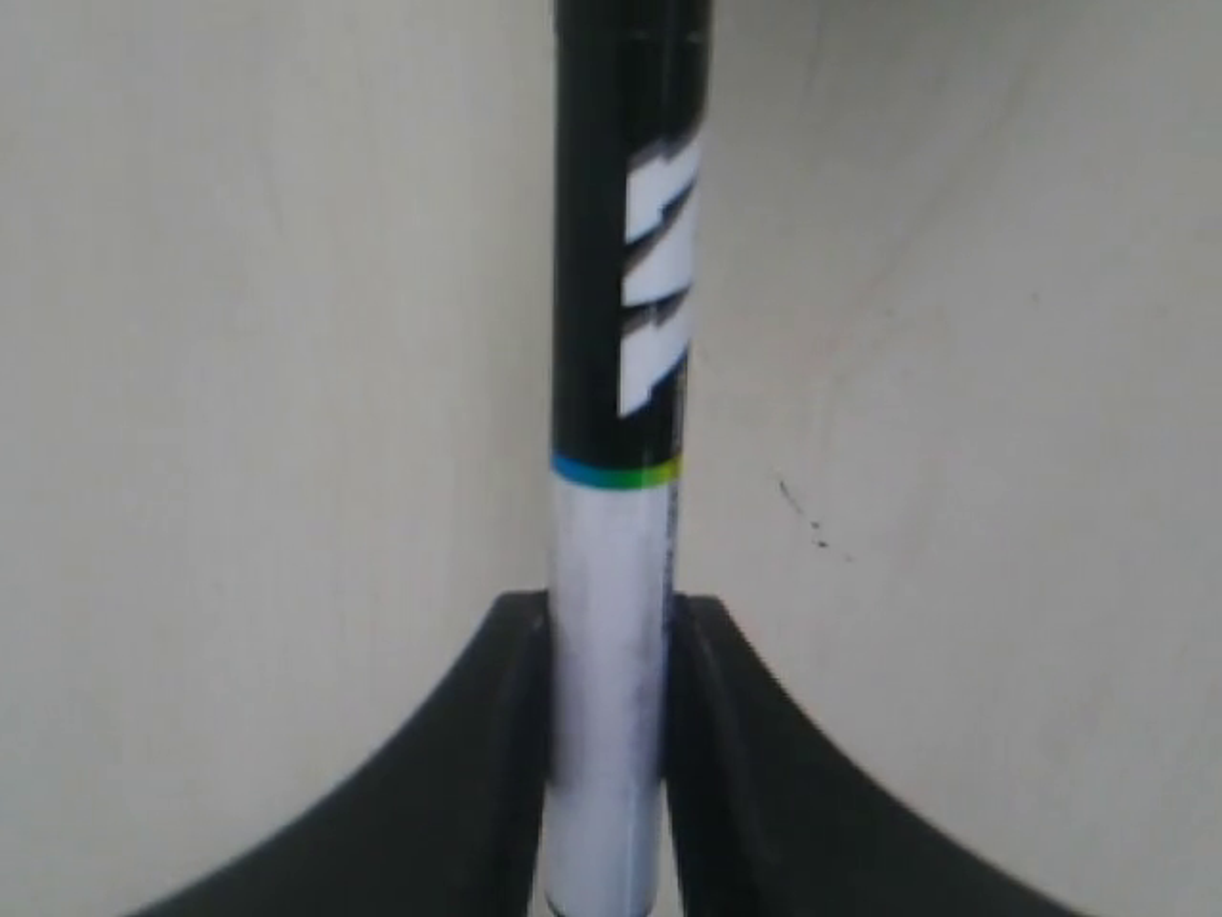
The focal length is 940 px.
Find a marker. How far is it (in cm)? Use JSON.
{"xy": [634, 56], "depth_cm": 7.9}
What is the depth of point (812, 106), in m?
0.141
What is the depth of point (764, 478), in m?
0.174
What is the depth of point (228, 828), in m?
0.242
